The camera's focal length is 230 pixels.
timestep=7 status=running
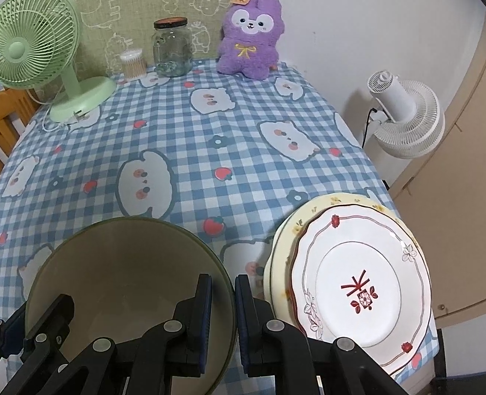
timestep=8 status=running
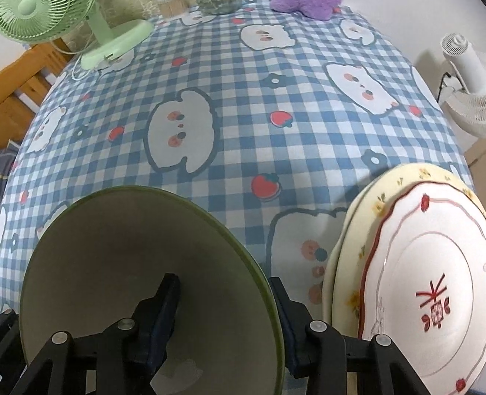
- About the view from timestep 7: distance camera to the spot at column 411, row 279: 20 centimeters
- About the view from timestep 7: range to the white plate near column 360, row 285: 20 centimeters
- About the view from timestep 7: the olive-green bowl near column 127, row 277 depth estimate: 15 centimeters
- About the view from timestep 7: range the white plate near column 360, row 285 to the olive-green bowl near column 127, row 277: 22 centimeters
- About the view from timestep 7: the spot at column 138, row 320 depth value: 14 centimeters
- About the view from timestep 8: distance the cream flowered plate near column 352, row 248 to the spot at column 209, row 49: 32 centimeters
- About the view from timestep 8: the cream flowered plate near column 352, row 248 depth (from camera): 13 centimeters
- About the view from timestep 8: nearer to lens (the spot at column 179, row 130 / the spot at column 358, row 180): The spot at column 358, row 180
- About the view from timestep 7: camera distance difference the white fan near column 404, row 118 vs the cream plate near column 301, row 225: 33 centimeters
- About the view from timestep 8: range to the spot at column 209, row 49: 29 centimeters
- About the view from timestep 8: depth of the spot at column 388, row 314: 12 centimeters
